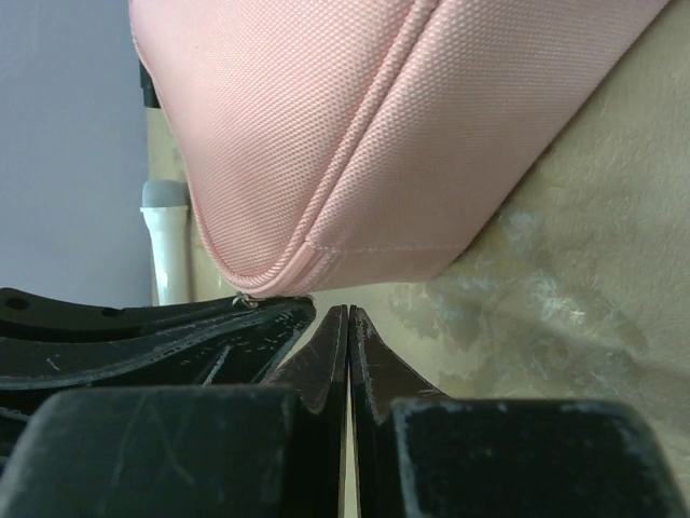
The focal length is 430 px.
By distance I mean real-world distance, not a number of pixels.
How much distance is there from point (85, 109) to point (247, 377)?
581mm

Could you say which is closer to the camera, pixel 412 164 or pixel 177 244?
pixel 412 164

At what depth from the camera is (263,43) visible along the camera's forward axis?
12.2cm

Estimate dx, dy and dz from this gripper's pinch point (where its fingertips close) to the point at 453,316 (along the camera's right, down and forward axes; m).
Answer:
(0.051, 0.007, 0.060)

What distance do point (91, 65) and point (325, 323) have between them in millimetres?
642

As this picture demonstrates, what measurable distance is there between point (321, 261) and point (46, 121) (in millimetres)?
610

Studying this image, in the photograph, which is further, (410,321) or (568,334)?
(410,321)

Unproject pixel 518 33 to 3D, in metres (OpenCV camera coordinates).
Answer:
(0.041, -0.058, 0.106)

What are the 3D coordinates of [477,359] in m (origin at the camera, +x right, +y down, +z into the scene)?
(0.058, 0.044, 0.200)

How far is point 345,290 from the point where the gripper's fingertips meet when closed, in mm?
125

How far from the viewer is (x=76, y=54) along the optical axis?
56.3 cm

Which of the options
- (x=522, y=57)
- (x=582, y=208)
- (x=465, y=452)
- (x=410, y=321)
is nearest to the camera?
(x=465, y=452)

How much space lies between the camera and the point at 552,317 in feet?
0.558

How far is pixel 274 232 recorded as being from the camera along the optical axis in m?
0.139

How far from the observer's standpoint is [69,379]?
0.463ft

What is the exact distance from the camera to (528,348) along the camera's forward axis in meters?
0.179

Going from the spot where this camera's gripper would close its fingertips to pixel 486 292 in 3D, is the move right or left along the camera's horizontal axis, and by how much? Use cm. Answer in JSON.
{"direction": "right", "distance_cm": 6.2}

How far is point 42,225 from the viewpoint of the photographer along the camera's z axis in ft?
1.913

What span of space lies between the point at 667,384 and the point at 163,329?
0.608 ft

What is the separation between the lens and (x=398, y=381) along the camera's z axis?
8.2cm

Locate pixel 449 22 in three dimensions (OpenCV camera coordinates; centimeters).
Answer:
(2.2, -5.6, 9.8)

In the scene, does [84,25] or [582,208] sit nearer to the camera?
[582,208]

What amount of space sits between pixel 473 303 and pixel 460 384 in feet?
0.138

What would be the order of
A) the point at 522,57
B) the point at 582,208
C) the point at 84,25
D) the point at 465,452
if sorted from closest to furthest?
the point at 465,452, the point at 522,57, the point at 582,208, the point at 84,25

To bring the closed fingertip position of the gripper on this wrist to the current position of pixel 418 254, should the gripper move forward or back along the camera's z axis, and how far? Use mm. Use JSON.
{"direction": "forward", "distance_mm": 26}

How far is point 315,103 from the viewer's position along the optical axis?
4.41 inches

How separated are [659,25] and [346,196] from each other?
11.5cm
